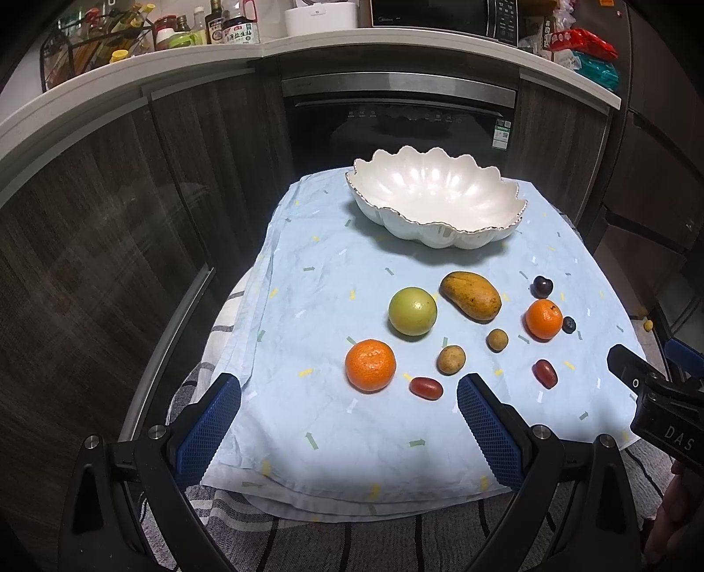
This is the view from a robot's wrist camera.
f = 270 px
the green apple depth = 0.245 meters.
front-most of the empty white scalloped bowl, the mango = The mango.
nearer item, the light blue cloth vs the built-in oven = The light blue cloth.
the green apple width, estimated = 0.047 meters.
